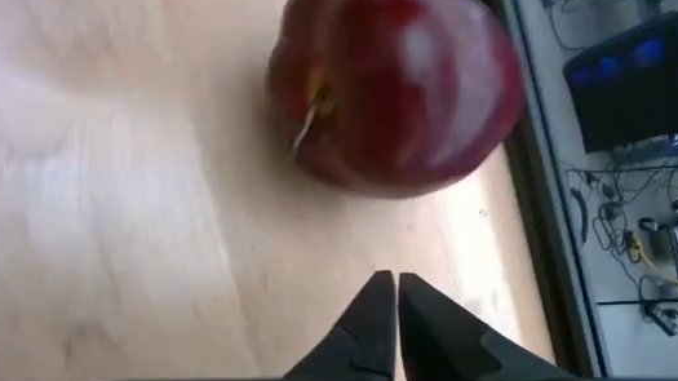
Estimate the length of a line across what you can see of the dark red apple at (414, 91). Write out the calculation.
Physical span: about 8.2 cm
Endpoints: (269, 91), (522, 91)
Apparent span = 522 - 269 = 253 px
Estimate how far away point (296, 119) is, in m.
0.126
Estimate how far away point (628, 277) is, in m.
2.191
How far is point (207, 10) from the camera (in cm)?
14.0
